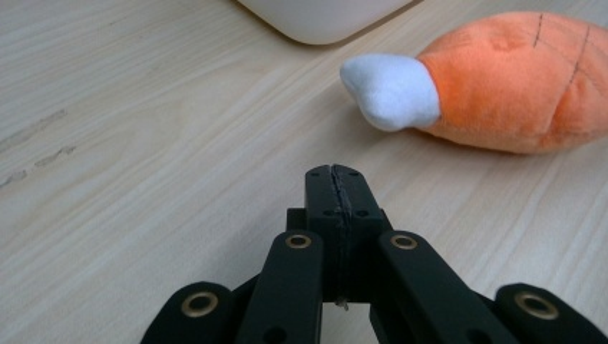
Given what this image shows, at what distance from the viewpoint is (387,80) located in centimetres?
13.3

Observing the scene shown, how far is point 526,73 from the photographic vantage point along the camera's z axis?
13.0 centimetres

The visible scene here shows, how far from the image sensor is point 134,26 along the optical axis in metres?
0.208

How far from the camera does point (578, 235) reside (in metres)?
0.144

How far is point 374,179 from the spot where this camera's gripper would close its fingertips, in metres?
0.049

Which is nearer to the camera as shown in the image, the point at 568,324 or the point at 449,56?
the point at 568,324

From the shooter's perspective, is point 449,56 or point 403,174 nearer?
point 449,56

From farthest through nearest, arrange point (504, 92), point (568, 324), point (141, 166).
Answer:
point (141, 166) > point (504, 92) > point (568, 324)

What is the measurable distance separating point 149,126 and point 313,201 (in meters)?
0.122

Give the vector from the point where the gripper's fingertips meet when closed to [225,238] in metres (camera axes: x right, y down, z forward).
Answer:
(-0.044, 0.022, 0.025)

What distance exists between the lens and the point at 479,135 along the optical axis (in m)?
0.142

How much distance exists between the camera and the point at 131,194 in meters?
0.147

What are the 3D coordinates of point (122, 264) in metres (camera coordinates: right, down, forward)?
(-0.077, 0.039, 0.131)

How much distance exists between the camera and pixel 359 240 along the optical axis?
0.259 feet

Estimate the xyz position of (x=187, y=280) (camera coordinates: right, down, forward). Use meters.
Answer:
(-0.049, 0.045, 0.129)

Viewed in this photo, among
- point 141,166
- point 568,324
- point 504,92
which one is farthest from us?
point 141,166

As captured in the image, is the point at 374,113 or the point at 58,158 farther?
the point at 58,158

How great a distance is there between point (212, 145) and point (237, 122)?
1.9 centimetres

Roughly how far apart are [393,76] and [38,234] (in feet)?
0.559

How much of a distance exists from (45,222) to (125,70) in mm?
98

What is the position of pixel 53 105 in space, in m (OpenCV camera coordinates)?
(-0.140, -0.038, 0.173)

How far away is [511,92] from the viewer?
13.0cm

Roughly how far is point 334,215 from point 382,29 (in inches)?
7.11

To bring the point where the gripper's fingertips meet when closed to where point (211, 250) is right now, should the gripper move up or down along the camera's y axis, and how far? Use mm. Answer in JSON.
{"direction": "down", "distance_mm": 26}

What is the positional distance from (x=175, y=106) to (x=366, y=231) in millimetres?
140

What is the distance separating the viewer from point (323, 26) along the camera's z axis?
0.181 metres

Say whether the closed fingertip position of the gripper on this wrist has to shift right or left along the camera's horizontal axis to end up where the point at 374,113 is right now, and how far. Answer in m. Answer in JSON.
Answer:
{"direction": "right", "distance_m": 0.020}
